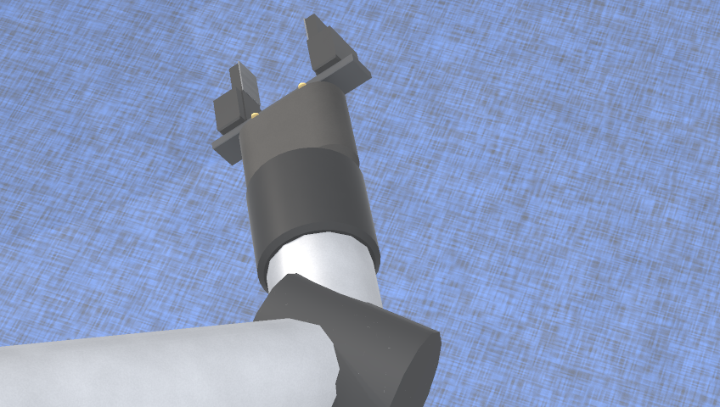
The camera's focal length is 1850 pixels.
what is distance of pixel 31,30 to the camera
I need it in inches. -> 105.8
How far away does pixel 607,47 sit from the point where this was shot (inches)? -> 104.9
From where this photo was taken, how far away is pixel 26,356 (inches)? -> 31.3
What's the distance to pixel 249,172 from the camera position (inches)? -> 41.0
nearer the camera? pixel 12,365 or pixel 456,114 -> pixel 12,365
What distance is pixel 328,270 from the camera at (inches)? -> 37.2
